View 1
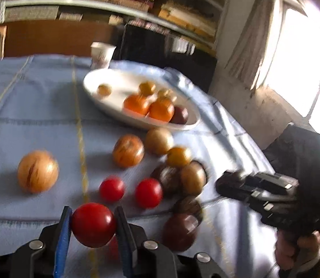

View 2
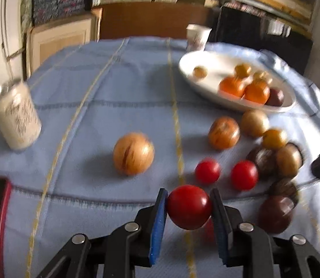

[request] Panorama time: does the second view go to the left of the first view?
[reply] yes
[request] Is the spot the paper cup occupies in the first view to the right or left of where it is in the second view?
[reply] left
